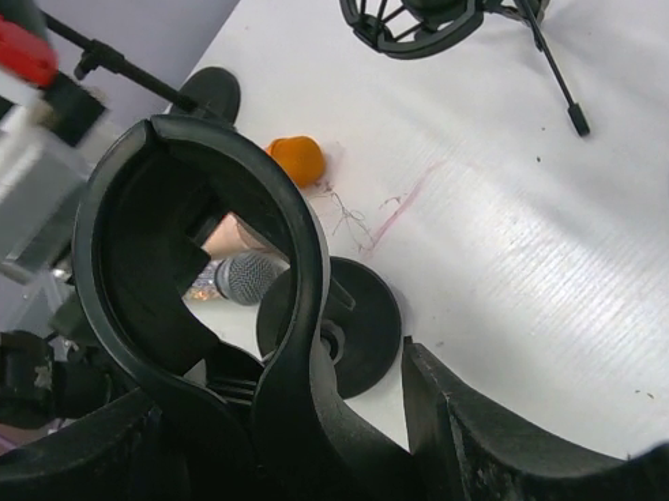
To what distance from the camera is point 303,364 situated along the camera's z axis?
93 millimetres

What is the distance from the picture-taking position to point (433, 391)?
0.334 feet

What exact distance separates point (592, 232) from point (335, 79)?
29.1 centimetres

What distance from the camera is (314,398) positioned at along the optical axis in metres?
0.093

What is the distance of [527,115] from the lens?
0.400 m

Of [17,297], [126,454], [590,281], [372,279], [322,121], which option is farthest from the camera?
[17,297]

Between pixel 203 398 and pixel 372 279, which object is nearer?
pixel 203 398

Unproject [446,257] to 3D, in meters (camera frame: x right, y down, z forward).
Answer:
(0.085, 0.006, 0.407)

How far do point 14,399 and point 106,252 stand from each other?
501 mm

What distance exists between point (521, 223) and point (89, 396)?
0.480m

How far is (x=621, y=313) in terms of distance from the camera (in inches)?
12.81

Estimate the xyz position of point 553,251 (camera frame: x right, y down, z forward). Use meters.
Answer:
(0.148, 0.001, 0.361)

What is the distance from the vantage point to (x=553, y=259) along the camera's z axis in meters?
0.359

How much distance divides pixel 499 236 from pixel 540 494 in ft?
1.160

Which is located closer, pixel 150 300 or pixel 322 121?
pixel 150 300

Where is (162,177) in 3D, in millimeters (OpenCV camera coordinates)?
(-33, -14, 104)

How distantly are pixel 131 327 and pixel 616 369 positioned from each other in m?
0.310

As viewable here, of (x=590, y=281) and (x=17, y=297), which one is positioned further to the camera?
(x=17, y=297)

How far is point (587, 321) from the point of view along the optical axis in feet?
1.099

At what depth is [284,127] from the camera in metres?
0.557

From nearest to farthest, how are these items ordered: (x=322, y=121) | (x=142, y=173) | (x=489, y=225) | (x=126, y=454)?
(x=126, y=454)
(x=142, y=173)
(x=489, y=225)
(x=322, y=121)

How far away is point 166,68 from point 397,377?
0.543 meters

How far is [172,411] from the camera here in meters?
0.093
